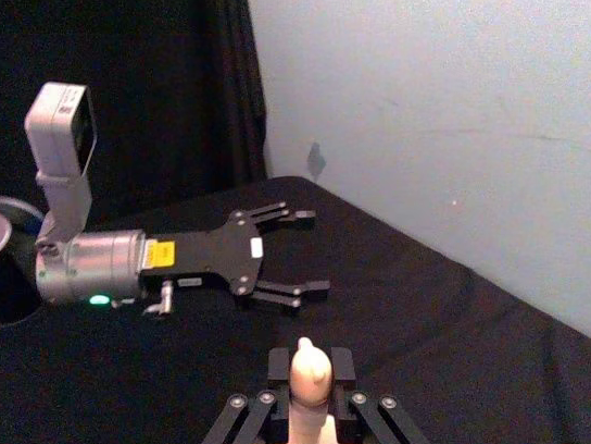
Q1. Estimate how far from the lens the spot at <55, 251> is. (Unit: inches)
A1. About 12.0 inches

Q2. Which of the two, the spot at <289, 73> or the spot at <267, 227>, is further from the camera?
A2. The spot at <289, 73>

Q3. Measure the spot at <312, 2> to the spot at <26, 10>, straight line. (Unit: inches)
A3. About 19.0 inches

Q4. Tell me how far into the scene the spot at <26, 10> sits, measured from the camera. (Unit: inches)
A4. About 28.1 inches

Q5. Distance between the spot at <569, 301> and the spot at <571, 153> please
(Unit: inches)
A5. About 5.9 inches

Q6. what is distance of the spot at <571, 153> to the camera
(Unit: inches)
A6. About 15.1 inches

